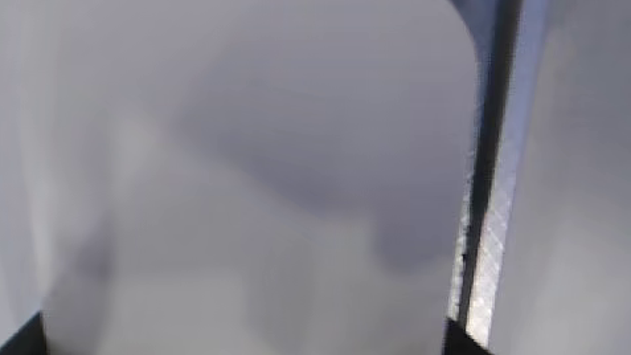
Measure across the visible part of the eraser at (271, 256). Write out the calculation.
True size ≈ 5.7 cm
Edge pixels: (52, 255), (452, 257)
Size in pixels = √((452 − 52)² + (257 − 255)²) = 400 px
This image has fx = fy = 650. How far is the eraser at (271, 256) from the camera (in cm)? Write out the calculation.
Distance = focal length × true size ÷ size in pixels = 650 × 5.7 ÷ 400 = 9.3 cm
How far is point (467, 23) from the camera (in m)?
0.120
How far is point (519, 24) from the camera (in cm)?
12.0
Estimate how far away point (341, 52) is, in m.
0.083
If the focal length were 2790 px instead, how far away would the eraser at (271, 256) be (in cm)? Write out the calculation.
Distance = focal length × true size ÷ size in pixels = 2790 × 5.7 ÷ 400 = 39.8 cm
